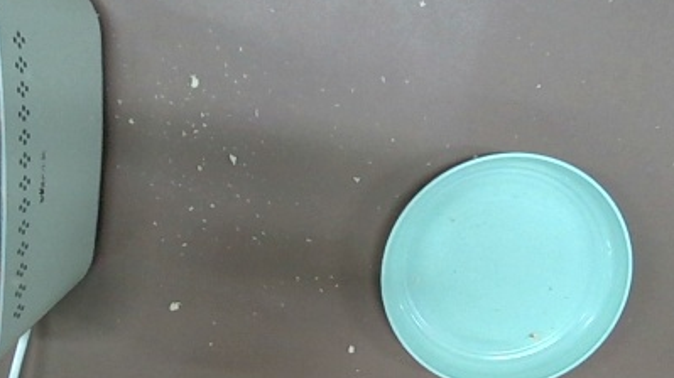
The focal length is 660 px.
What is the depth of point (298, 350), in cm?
55.1
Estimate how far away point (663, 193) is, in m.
0.522
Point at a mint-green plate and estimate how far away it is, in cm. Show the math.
Location: (505, 280)
Edge pixels: (382, 271), (630, 271)
Span in pixels = 630 - 382 = 248 px
Real span ~ 19.7 cm
Depth = focal length * real span / span in pixels = 660 * 19.7 / 248 = 52.4 cm
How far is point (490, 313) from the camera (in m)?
0.539
